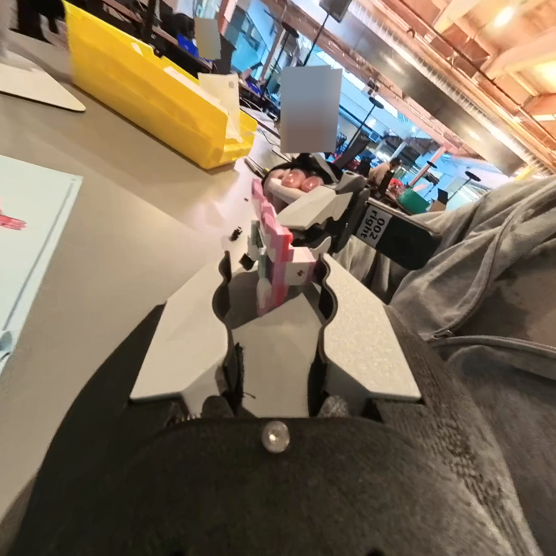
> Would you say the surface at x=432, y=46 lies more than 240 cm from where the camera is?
yep
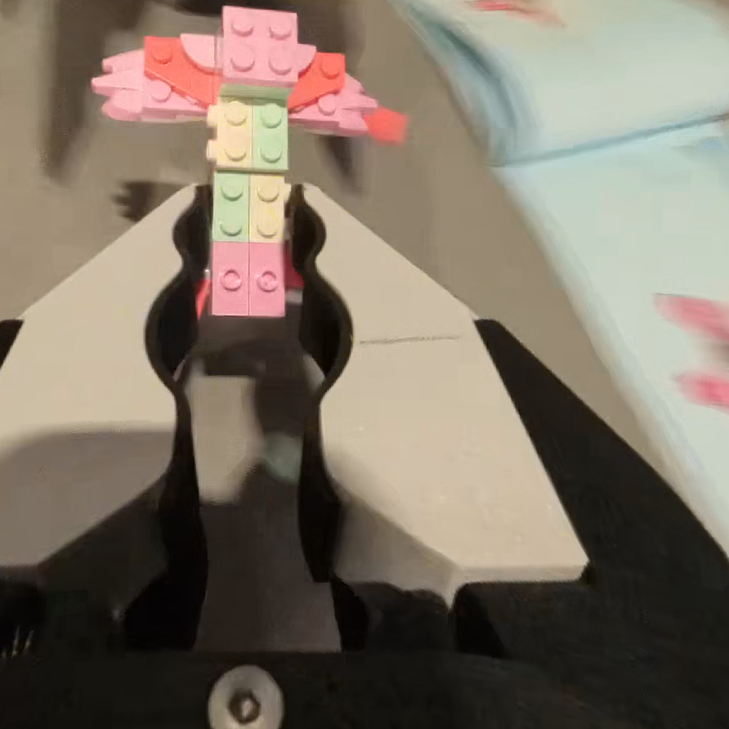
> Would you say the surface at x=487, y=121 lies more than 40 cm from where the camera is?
nope
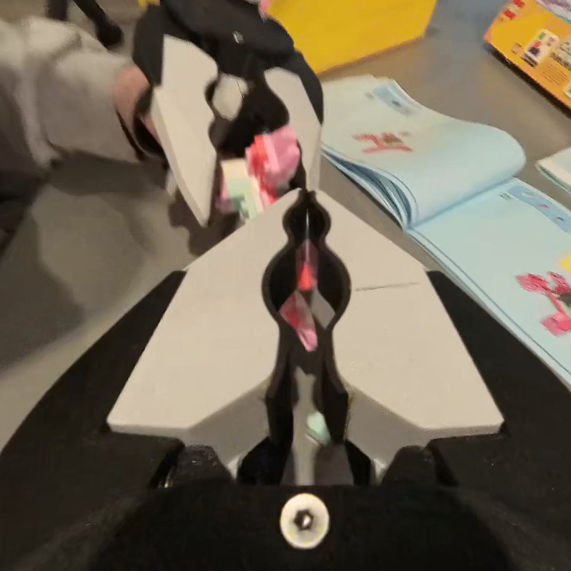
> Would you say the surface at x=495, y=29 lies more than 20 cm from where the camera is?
yep
